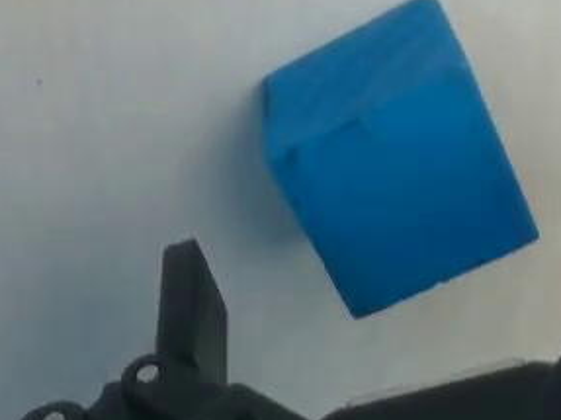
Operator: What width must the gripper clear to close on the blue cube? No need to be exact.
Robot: 5 centimeters.
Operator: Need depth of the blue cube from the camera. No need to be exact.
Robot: 26 centimeters.
